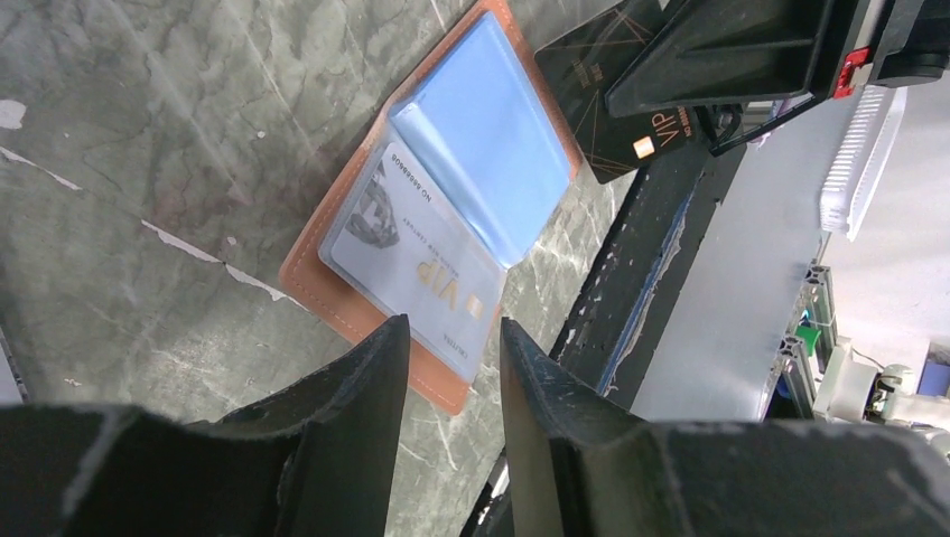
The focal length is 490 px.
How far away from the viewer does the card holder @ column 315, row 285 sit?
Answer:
6.1 inches
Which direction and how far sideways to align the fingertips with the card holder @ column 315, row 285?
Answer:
left by 1.8 inches
